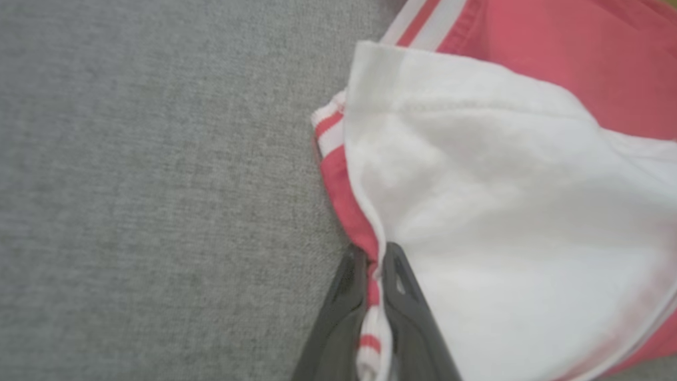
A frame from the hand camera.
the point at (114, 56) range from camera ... 4.3 inches
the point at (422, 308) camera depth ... 2.8 inches
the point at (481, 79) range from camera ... 4.0 inches
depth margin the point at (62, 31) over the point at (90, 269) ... 1.1 inches
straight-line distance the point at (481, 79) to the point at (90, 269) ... 4.7 inches
